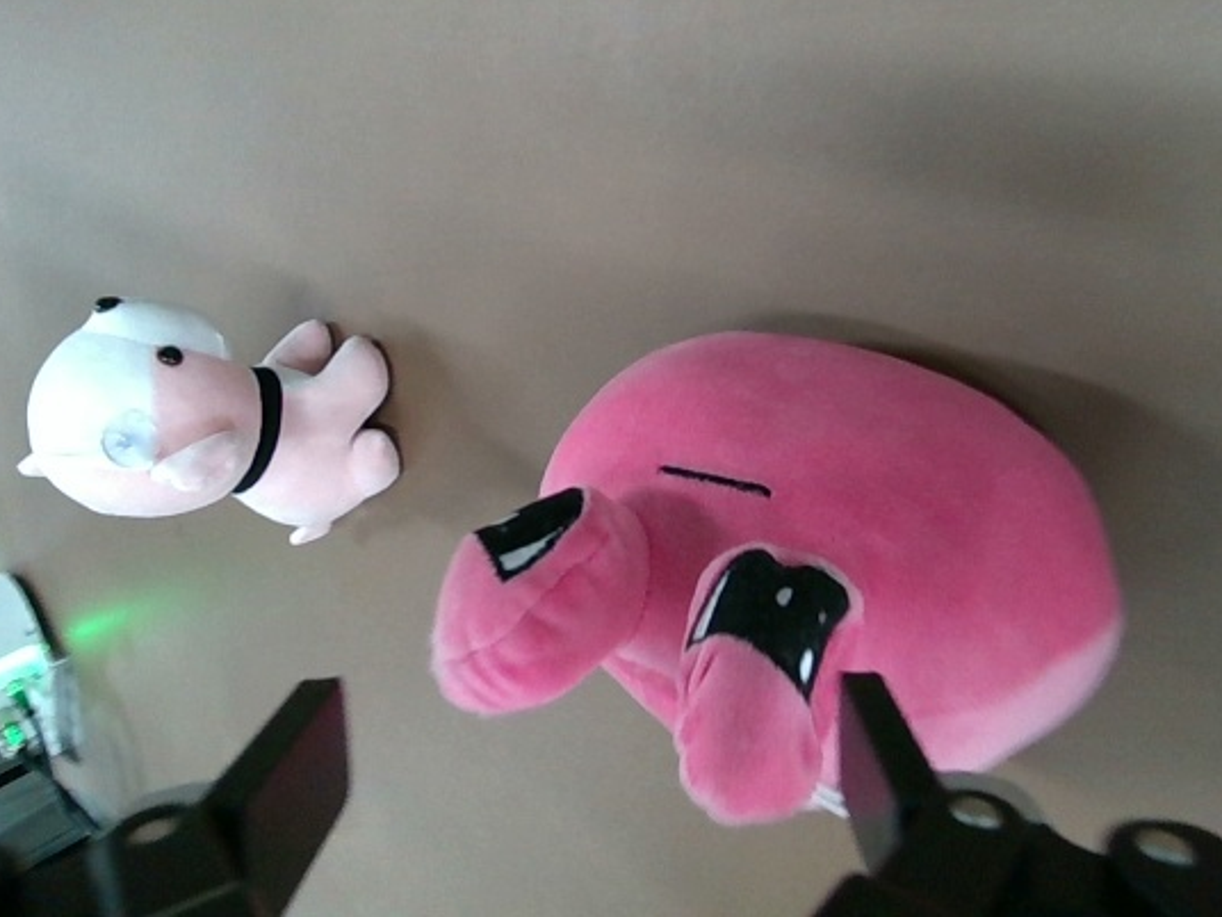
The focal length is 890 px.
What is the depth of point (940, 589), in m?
0.21
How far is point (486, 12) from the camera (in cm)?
42.1
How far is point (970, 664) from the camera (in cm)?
21.8
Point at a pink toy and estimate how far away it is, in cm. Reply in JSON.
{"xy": [769, 516], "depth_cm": 22.0}
